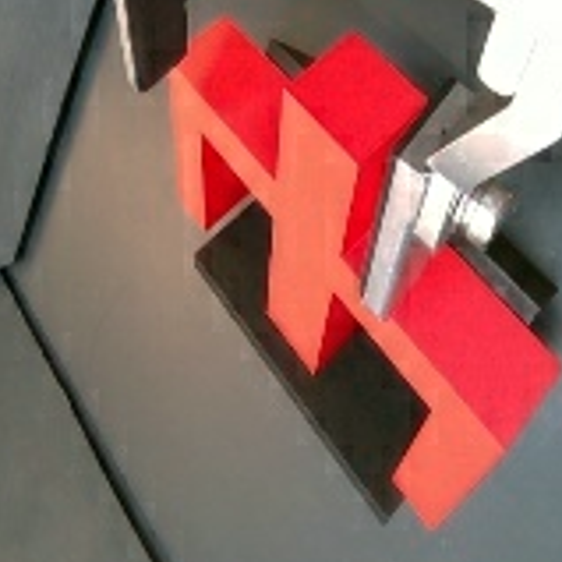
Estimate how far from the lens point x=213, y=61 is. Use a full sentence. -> The depth of point x=213, y=61 is 0.212 m.
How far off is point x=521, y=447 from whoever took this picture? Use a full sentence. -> Looking through the camera, point x=521, y=447 is about 0.224 m away.
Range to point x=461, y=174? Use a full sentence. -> From the viewpoint of this photo, point x=461, y=174 is 0.102 m away.
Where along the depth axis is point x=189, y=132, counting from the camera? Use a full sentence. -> From the lens, point x=189, y=132 is about 0.224 m away.
